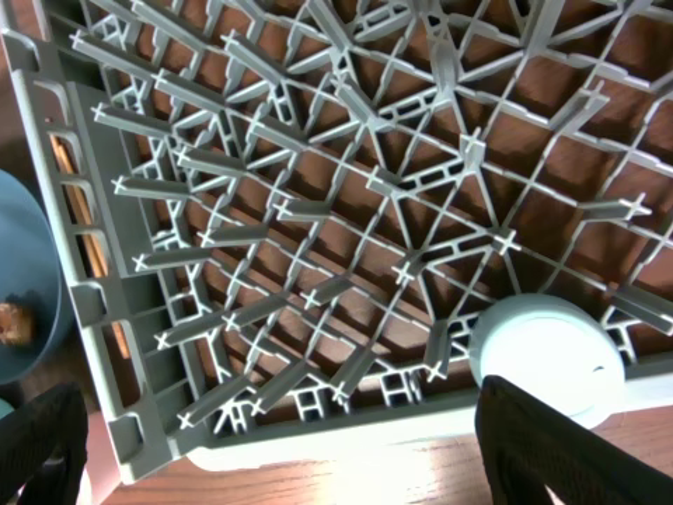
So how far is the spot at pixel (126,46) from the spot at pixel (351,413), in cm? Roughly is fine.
~35 centimetres
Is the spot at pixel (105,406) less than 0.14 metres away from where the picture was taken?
no
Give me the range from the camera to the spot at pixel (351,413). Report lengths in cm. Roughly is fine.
~34 centimetres
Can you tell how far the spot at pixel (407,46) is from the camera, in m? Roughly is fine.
~0.31 metres
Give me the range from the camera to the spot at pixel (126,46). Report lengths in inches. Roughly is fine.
~14 inches
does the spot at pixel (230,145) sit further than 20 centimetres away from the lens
yes
